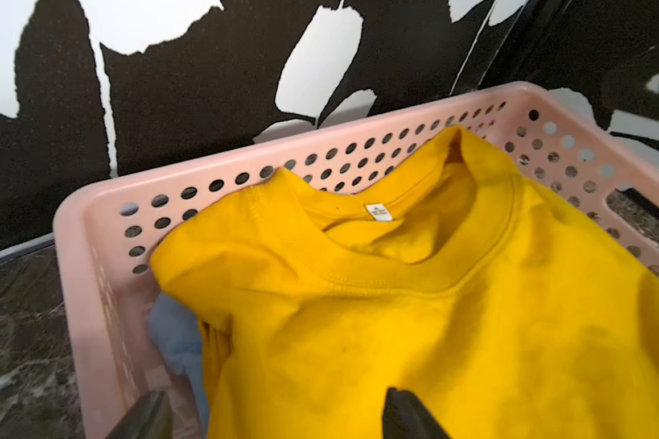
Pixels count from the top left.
Relative to the jaws, the side-to-side position of the mustard-yellow t-shirt at column 449, row 360 is 79 millimetres to the right.
The axial distance from the jaws to the pink basket at column 93, row 212 is 88 millimetres.
The sideways correction needed to align the end effector with the pink basket at column 93, row 212 is 82 millimetres to the left.
Projected onto the approach axis, the distance from the fingertips to the mustard-yellow t-shirt at column 449, row 360 comes to 61 millimetres.
